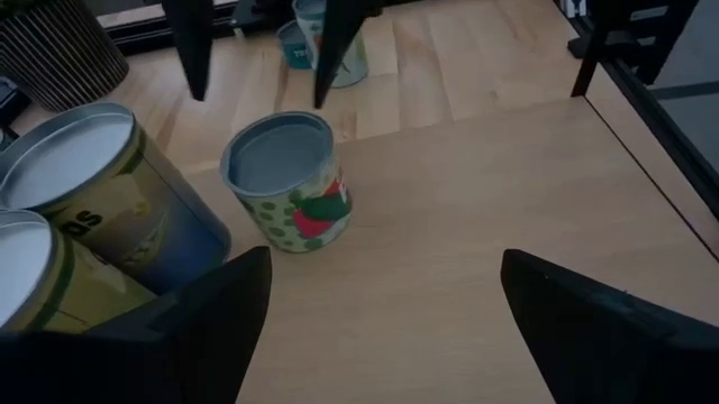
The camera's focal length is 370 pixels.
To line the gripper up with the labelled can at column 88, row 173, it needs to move 13.2 cm to the left.
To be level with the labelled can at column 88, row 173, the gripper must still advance 5.8 cm.
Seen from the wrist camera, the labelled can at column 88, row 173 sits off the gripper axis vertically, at 1.4 cm up.
